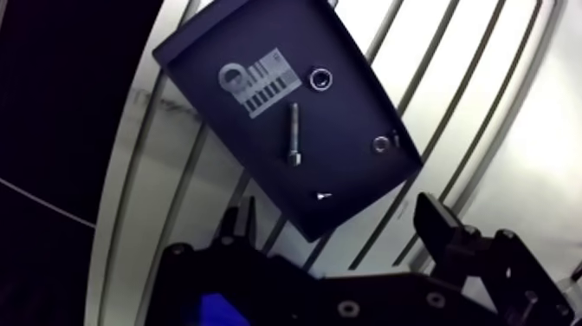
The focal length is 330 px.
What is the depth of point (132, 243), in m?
0.315
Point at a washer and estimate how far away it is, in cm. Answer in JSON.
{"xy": [382, 143], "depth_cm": 28.9}
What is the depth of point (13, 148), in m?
1.218
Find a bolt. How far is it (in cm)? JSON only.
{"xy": [294, 133], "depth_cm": 26.8}
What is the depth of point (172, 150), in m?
0.282
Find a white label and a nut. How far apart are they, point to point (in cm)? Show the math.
White label: at (258, 81), depth ~ 25.9 cm
Nut: at (319, 79), depth ~ 25.7 cm
Gap in the image plane ~ 4.8 cm
Depth gap = 25.9 - 25.7 = 0.2 cm
Straight-line distance = sqrt(gap in the image plane**2 + depth gap**2) = sqrt(4.8**2 + 0.2**2) = 4.8 cm
